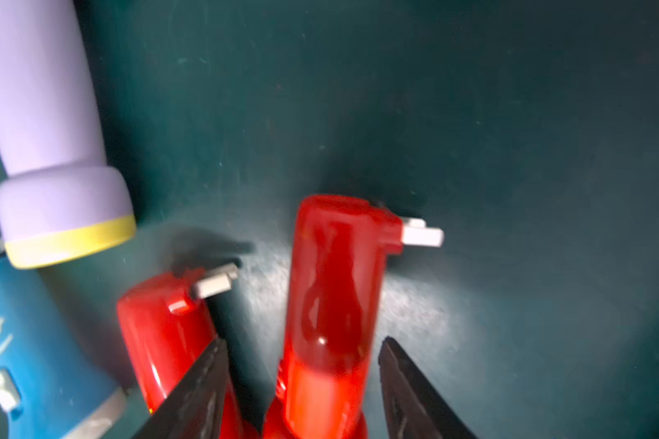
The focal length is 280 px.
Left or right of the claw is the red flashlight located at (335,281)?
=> Right.
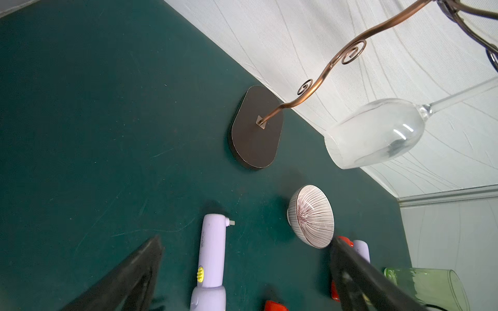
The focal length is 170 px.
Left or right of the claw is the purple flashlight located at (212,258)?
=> Left.
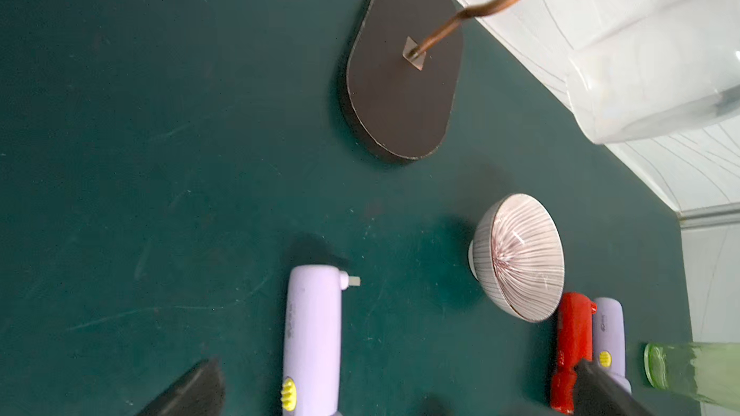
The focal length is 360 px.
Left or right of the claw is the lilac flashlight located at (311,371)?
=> Left.
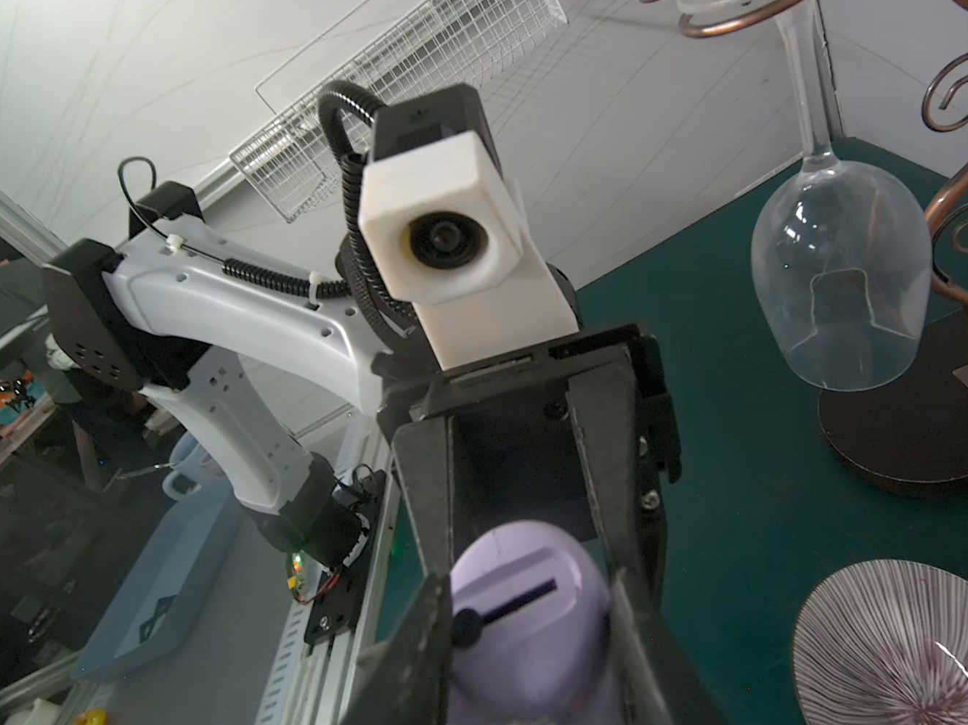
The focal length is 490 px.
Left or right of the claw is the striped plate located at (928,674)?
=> Right.
